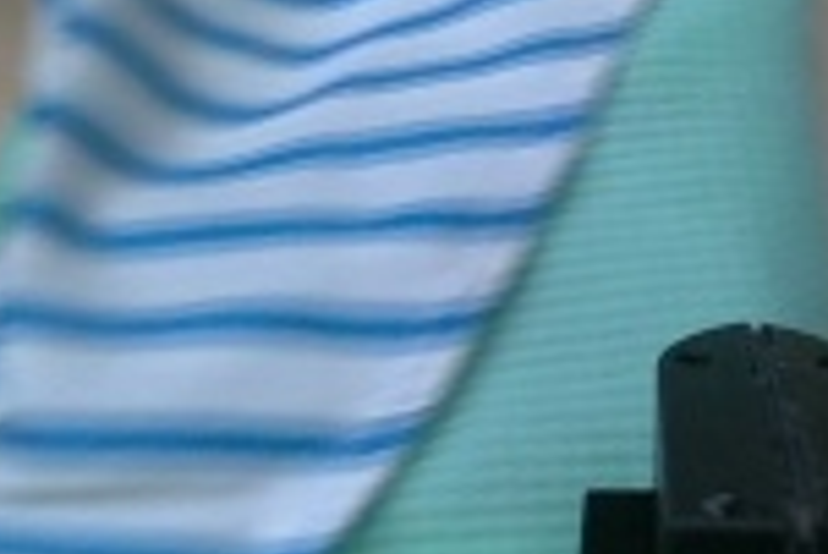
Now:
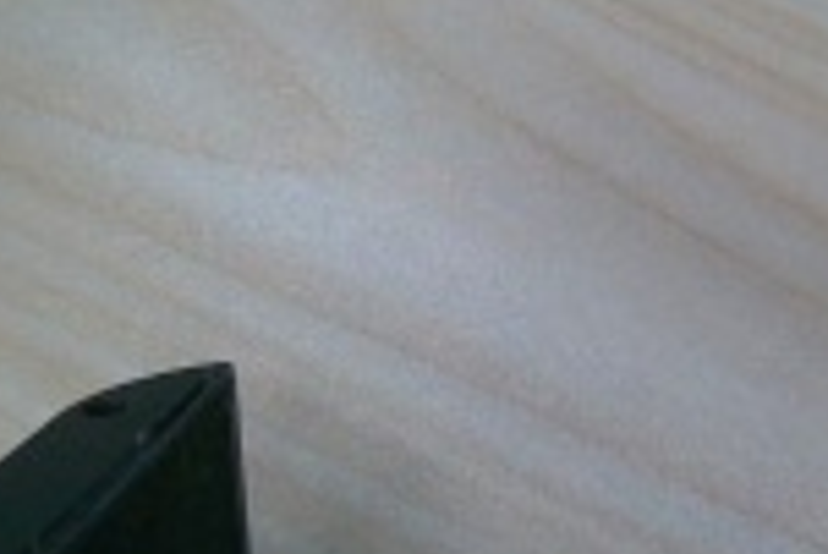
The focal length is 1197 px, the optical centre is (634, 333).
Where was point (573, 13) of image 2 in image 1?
out of view
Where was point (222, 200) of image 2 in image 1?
out of view
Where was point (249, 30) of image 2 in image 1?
out of view
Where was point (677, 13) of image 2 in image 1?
out of view
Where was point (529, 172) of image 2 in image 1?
out of view
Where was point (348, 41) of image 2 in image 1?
out of view
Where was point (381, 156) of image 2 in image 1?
out of view
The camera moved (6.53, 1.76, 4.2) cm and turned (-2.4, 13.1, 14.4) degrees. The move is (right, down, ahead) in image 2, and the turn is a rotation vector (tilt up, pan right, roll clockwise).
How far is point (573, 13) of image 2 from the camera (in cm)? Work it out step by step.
Same point in image 1: out of view, so can't triangulate
Depth by eye ≈ 13.2 cm
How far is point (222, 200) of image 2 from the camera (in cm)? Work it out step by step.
Same point in image 1: out of view, so can't triangulate
Depth by eye ≈ 12.0 cm
